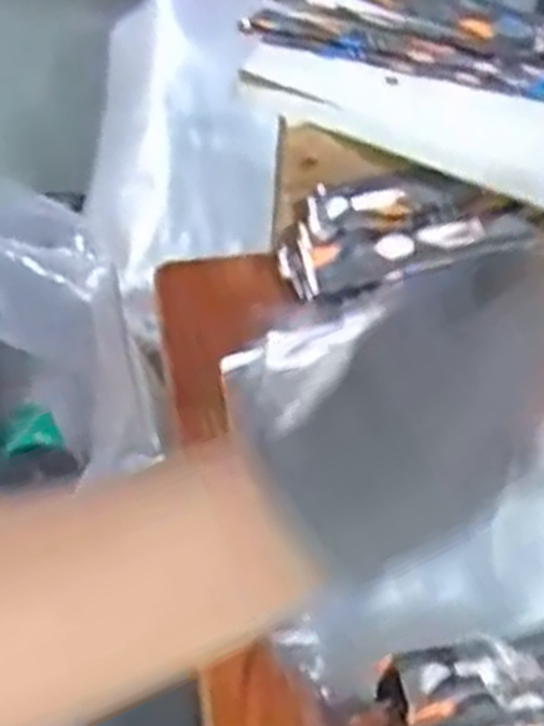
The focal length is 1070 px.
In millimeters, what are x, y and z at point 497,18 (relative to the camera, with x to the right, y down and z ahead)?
(125, -191, 574)

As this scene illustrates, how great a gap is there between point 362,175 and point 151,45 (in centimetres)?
56.6

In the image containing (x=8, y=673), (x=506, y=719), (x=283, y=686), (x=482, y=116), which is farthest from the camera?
(x=482, y=116)

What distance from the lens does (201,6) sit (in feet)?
3.560

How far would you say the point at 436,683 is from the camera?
43.8 centimetres

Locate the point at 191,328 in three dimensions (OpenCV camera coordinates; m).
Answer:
(-0.046, -0.020, 0.620)

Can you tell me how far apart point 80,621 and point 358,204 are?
346 mm

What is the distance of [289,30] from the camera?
23.33 inches

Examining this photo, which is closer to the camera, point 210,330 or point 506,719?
point 506,719

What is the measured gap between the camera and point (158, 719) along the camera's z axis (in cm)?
84.0

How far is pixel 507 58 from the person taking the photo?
22.65 inches

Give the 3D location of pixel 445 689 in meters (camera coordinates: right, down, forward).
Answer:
(0.069, 0.127, 0.436)

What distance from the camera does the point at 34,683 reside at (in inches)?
12.82

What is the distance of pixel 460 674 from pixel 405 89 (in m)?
0.307

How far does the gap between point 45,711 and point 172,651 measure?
0.041 metres

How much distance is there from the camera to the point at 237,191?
1.023 metres

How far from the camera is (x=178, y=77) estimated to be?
1.082m

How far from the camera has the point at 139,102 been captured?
105.9 cm

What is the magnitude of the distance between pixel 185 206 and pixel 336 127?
1.378 ft

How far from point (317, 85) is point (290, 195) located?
0.068 m

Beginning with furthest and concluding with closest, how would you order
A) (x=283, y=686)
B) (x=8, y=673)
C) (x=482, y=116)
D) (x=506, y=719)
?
(x=482, y=116) > (x=283, y=686) > (x=506, y=719) > (x=8, y=673)
